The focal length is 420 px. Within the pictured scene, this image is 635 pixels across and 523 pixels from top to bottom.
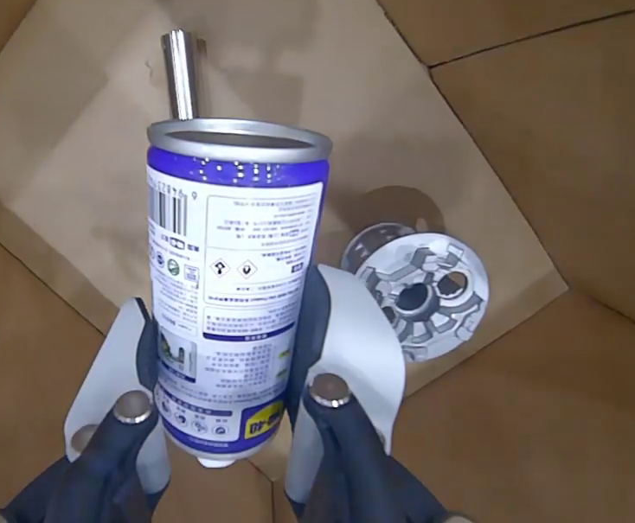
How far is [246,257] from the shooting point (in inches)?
3.58

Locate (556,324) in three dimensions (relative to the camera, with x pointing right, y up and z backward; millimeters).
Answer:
(126, -35, -240)

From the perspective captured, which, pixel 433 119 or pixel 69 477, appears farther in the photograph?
pixel 433 119

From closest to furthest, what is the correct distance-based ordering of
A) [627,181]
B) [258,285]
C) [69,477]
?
[69,477] < [258,285] < [627,181]

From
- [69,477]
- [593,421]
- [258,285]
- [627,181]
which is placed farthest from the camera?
[593,421]

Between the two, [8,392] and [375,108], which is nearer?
[8,392]

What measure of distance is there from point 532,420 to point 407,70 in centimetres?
17.5

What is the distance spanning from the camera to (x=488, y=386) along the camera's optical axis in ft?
0.783

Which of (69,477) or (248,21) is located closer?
(69,477)

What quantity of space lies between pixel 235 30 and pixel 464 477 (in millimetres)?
239

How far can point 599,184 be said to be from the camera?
0.152 m

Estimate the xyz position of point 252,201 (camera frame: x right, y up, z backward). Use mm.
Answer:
(-14, 12, -87)

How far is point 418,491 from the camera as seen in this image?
0.079m

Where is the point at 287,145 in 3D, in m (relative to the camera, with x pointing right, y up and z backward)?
(-0.007, 0.023, -0.088)

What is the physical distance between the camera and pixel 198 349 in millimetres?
99

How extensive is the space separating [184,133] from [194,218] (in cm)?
1.8

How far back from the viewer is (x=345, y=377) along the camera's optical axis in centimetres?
9.0

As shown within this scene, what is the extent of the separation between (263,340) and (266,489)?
20.7 centimetres

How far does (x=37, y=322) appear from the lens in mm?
191

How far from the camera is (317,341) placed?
0.095 m

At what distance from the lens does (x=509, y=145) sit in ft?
0.621

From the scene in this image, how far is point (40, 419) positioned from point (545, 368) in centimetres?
24.1

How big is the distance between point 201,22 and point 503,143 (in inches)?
5.74
